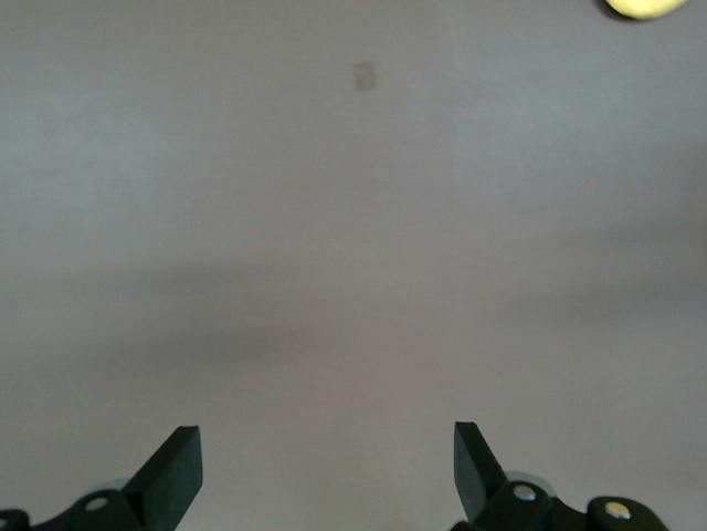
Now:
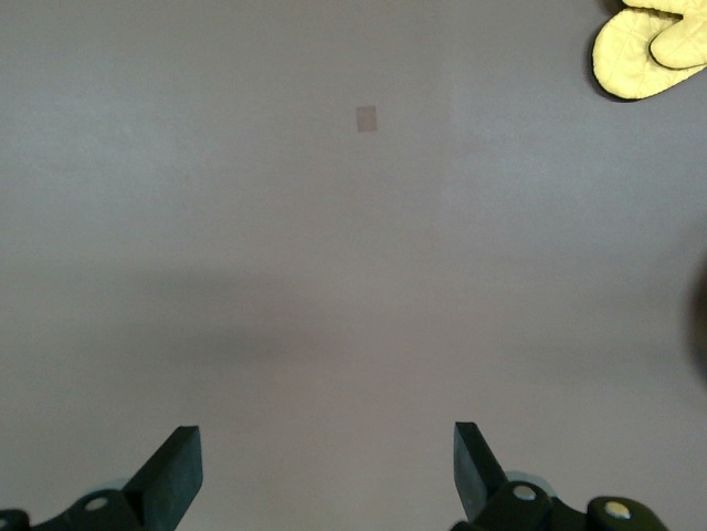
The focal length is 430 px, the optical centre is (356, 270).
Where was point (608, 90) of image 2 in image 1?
[620, 11]
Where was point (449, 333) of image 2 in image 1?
[476, 290]
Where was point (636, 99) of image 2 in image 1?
[652, 17]
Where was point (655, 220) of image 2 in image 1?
[677, 145]
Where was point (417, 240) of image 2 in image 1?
[433, 199]
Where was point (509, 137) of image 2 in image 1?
[518, 77]
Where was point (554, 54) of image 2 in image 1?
out of view
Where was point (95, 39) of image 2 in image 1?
[57, 23]
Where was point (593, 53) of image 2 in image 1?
out of view
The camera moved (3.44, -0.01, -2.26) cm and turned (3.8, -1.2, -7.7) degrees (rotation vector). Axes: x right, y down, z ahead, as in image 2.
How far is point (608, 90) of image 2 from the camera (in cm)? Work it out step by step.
Match in image 1: (620, 11)
Lens distortion: small
With the camera's turn undone = (620, 11) rotated by (-3.8, 1.2, 7.7) degrees = (653, 82)
Parallax in x = 653 - 608 = 45 px
Pixels from centre = 653 - 356 = 297 px
Depth = (focal length * move right - pixels from centre * move ahead) / parallax = (430 * 3.44 - 297 * (-2.26)) / 45 = (1479.2 - (-671.22)) / 45 = 2150.42 / 45 = 47.8 cm
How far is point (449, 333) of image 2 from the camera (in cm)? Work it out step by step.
Match in image 1: (476, 290)
Lens distortion: small
With the camera's turn undone = (476, 290) rotated by (-3.8, 1.2, 7.7) degrees = (481, 336)
Parallax in x = 481 - 449 = 32 px
Pixels from centre = 481 - 356 = 125 px
Depth = (focal length * move right - pixels from centre * move ahead) / parallax = (430 * 3.44 - 125 * (-2.26)) / 32 = (1479.2 - (-282.5)) / 32 = 1761.7 / 32 = 55.1 cm
